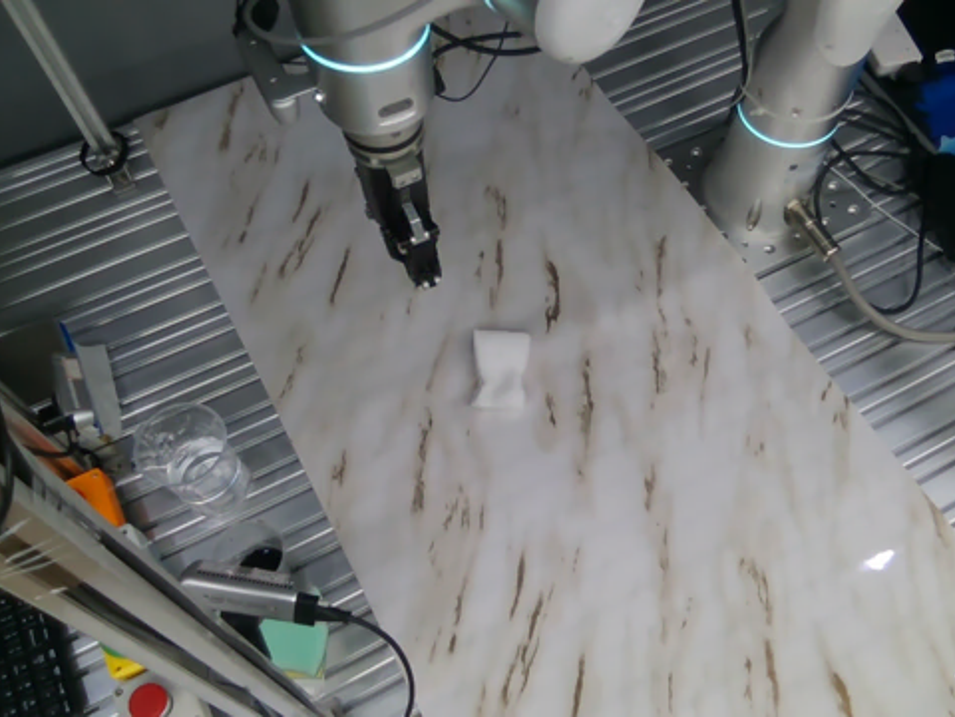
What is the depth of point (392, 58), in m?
0.686
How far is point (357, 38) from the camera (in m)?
0.655
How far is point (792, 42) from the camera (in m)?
0.964
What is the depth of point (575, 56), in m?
0.657
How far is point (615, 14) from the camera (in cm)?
64.5
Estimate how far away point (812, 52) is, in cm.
95.6
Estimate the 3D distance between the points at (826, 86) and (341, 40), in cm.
56.8
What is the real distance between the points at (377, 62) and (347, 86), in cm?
3.8
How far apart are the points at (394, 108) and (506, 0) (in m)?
0.133
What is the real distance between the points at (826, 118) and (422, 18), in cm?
55.1
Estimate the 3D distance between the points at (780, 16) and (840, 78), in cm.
9.6
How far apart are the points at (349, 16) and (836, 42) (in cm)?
53.0
